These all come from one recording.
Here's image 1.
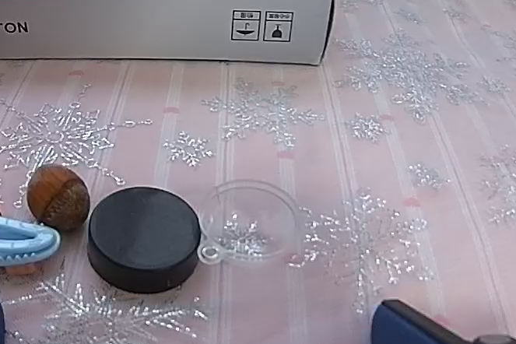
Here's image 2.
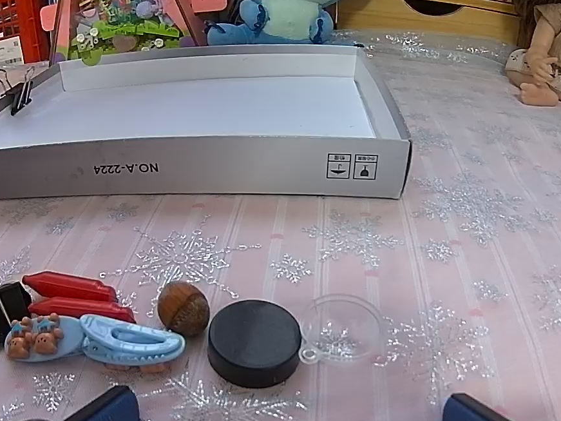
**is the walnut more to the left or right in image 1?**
left

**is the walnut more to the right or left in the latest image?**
left

